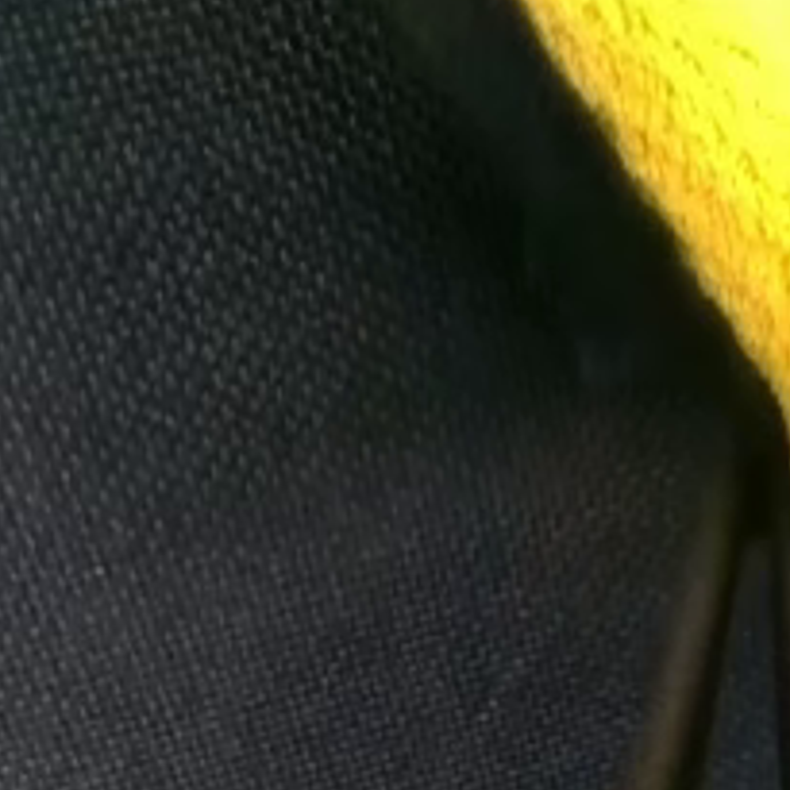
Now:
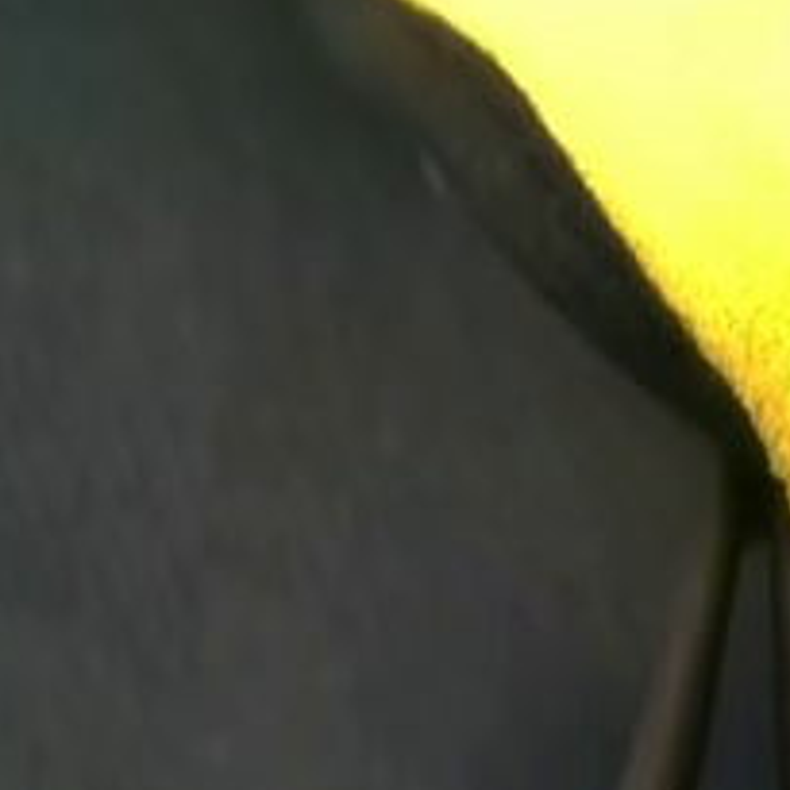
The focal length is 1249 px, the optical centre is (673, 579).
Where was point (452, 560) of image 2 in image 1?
out of view
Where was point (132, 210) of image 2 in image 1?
[126, 410]
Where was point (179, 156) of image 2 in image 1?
[200, 326]
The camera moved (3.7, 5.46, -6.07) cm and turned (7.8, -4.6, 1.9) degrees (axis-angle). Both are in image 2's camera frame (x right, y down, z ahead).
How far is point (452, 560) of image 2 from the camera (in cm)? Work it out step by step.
Match in image 1: out of view, so can't triangulate
Estimated depth ≈ 20.1 cm
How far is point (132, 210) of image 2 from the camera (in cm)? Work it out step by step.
Match in image 1: (126, 410)
Lens distortion: small
With the camera's turn undone = (126, 410) rotated by (-7.8, 4.6, -1.9) degrees = (243, 600)
Shift in y = 600 - 210 = 390 px
Pixels from centre = 600 - 579 = 21 px
Depth = (focal length × move down - pixels from centre × move ahead) / shift = (1249 × 5.46 - 21 × (-6.07)) / 390 = (6819.54 - (-127.47)) / 390 = 6947.01 / 390 = 17.8 cm
